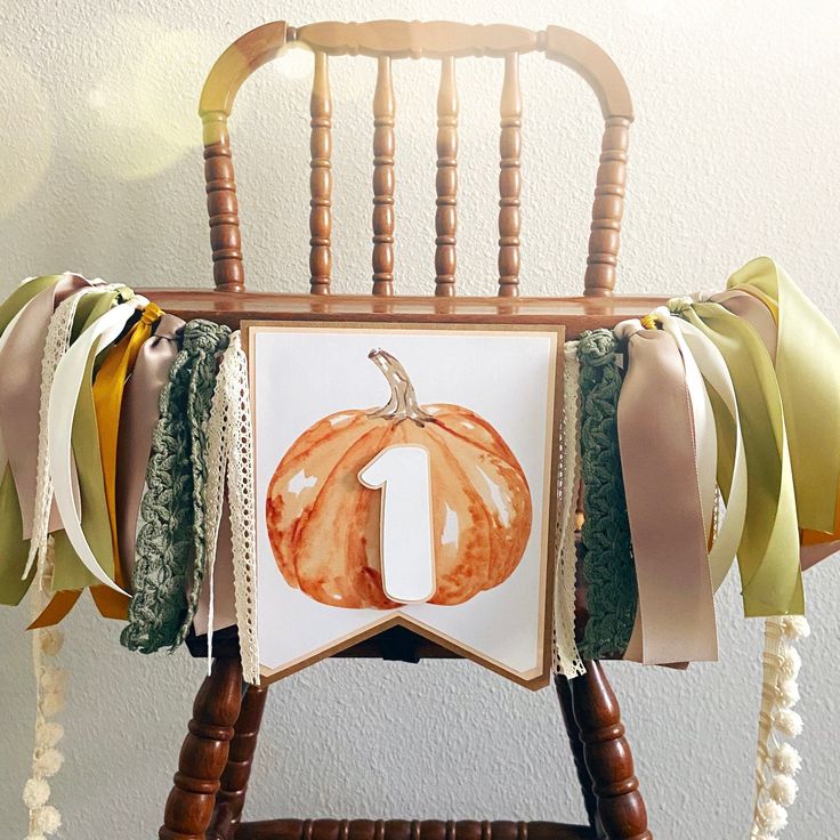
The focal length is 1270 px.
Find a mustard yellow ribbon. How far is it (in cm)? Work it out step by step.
Position in the image: (107, 461)
Opposite edges: (57, 621), (148, 304)
Span in the image = √((148 − 57)² + (621 − 304)²) = 330 px
Actual span ≈ 20.6 cm
Distance from the camera = focal length × actual span / span in the image = 1270 × 20.6 / 330 = 79.3 cm
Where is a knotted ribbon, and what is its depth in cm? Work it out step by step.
Position in the image: (667, 499)
Opposite edges: (656, 331), (677, 660)
Span in the image = √((677 − 656)² + (660 − 331)²) = 330 px
Actual span ≈ 19.8 cm
Distance from the camera = focal length × actual span / span in the image = 1270 × 19.8 / 330 = 76.2 cm
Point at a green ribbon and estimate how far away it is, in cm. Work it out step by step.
Position in the image: (605, 503)
Opposite edges: (596, 330), (610, 654)
Span in the image = √((610 − 596)² + (654 − 330)²) = 324 px
Actual span ≈ 20.1 cm
Distance from the camera = focal length × actual span / span in the image = 1270 × 20.1 / 324 = 78.8 cm
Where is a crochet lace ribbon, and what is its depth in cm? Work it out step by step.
Position in the image: (242, 500)
Opposite edges: (232, 336), (249, 681)
Span in the image = √((249 − 232)² + (681 − 336)²) = 345 px
Actual span ≈ 21.8 cm
Distance from the camera = focal length × actual span / span in the image = 1270 × 21.8 / 345 = 80.2 cm
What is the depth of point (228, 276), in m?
1.054
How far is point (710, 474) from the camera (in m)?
0.774
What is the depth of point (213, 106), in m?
1.005
